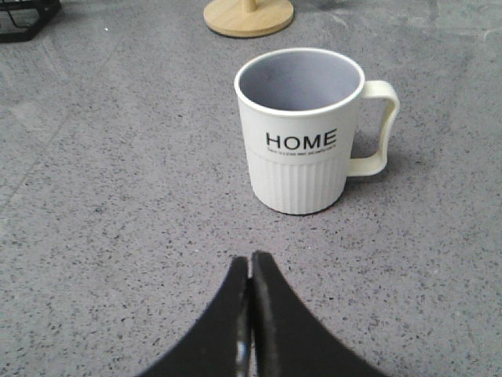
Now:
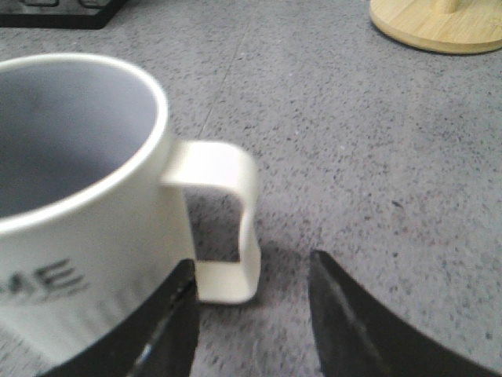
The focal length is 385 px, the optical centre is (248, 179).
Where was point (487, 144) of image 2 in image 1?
hidden
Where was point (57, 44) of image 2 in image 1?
[0, 53]
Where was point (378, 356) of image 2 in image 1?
on the gripper
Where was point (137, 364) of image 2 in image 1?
on the gripper
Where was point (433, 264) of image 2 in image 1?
[186, 140]
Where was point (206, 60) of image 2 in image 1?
[97, 54]
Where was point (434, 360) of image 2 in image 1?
on the gripper
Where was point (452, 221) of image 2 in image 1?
[204, 123]
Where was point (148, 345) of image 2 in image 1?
on the gripper
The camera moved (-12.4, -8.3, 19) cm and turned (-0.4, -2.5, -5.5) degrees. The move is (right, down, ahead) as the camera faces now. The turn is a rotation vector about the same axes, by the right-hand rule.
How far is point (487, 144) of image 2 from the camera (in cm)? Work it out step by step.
In image 1: hidden, so can't triangulate
Depth by eye ≈ 23.8 cm
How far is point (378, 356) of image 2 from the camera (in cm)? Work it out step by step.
In image 1: it moves with the camera, so can't triangulate
Depth by eye ≈ 6.5 cm
